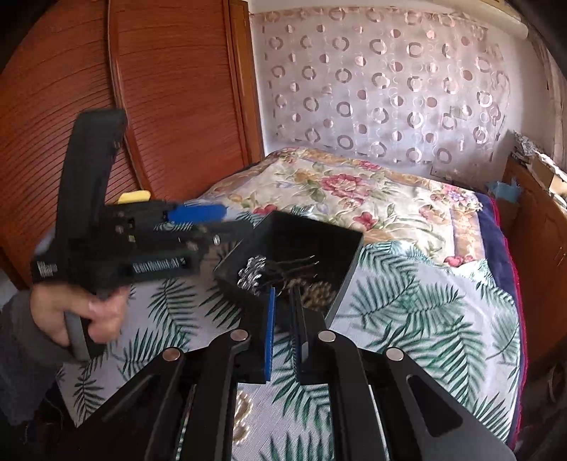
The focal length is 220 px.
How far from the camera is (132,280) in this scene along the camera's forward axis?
9.8 centimetres

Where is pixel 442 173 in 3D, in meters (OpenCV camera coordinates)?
(1.404, -0.582, 1.485)

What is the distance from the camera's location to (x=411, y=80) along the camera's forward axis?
1166 millimetres

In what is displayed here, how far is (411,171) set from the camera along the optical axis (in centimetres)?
165.7

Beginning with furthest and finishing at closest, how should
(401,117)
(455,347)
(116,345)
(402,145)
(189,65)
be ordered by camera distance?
(402,145) > (401,117) > (189,65) > (116,345) > (455,347)

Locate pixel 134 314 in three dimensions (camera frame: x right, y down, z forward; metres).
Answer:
(-0.209, 0.106, 0.242)

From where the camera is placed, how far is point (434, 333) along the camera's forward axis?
0.185m

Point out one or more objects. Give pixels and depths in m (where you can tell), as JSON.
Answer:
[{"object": "wooden headboard", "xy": [160, 106], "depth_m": 0.711}, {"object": "beige bead necklace", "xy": [317, 293]}, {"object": "black open box", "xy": [340, 245], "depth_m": 0.259}, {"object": "silver hair comb", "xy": [255, 271], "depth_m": 0.264}]

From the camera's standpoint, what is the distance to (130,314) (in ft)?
0.795

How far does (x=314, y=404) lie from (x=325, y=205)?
2.649 ft

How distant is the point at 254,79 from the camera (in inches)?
68.57

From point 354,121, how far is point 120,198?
6.095 feet

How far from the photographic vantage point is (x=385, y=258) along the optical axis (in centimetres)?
28.3

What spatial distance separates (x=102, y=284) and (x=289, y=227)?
0.764 feet

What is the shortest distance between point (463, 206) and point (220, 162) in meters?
1.359

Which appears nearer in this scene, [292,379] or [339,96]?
[292,379]

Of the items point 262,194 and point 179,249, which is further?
point 262,194

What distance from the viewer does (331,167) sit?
1213 mm
